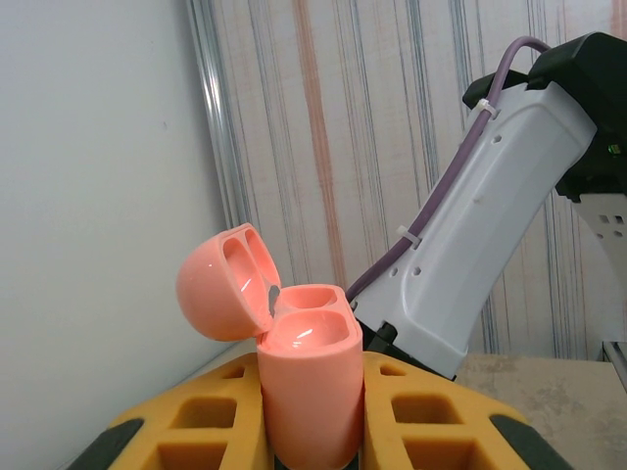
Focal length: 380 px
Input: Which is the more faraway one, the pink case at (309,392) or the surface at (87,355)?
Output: the surface at (87,355)
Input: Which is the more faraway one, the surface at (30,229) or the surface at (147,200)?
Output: the surface at (147,200)
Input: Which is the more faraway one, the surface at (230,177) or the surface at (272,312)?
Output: the surface at (230,177)
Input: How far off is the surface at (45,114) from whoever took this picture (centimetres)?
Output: around 63.7 cm
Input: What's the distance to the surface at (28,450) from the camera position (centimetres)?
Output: around 58.8 cm
